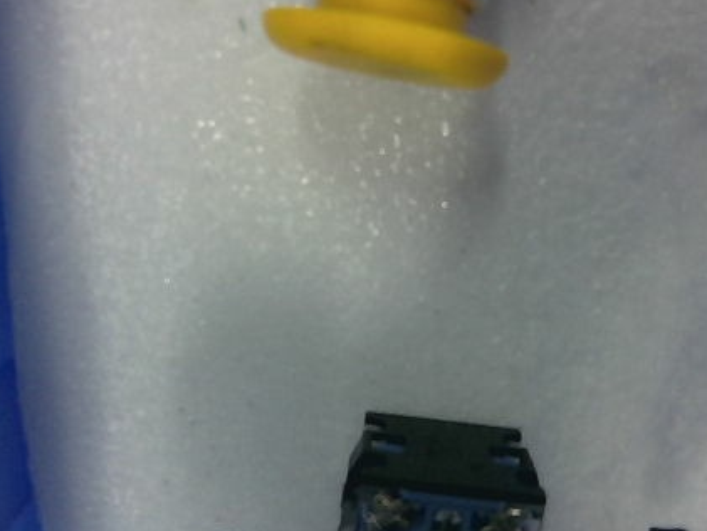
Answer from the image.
Q1. In this image, is the yellow cap @ (387, 26) over 10in away from the camera? Write 1 for yes and 0 for no.
A1. 0

Q2. In this image, is the point at (26, 318) over 16in away from the camera? Write 1 for yes and 0 for no.
A2. 0

Q3. In this image, is the point at (427, 498) over 3in away from the camera? Write 1 for yes and 0 for no.
A3. 1

Q4. In this image, is the point at (452, 390) over 20in away from the camera? Write 1 for yes and 0 for no.
A4. 0

Q5. In this image, is the point at (335, 315) over 4.8in away from the camera? Write 1 for yes and 0 for no.
A5. 1

Q6. In this image, is the point at (689, 451) over 5.9in away from the camera? Write 1 for yes and 0 for no.
A6. 1

Q7. Say whether the point at (230, 318) is located less than 4in from the camera that shot this. Write 1 for yes and 0 for no.
A7. 0

Q8. At what distance from the camera does the point at (430, 439) appear?
A8. 7.1in

